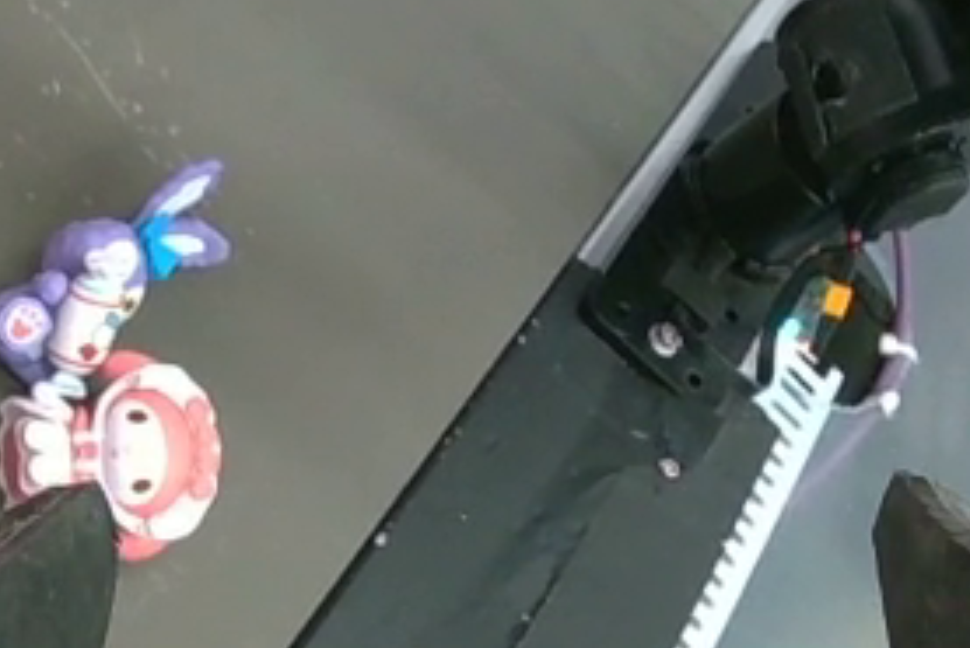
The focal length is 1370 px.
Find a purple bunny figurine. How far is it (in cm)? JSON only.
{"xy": [54, 327], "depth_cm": 39.3}
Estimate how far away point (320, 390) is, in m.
0.467
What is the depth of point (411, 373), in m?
0.488
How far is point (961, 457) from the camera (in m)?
0.619
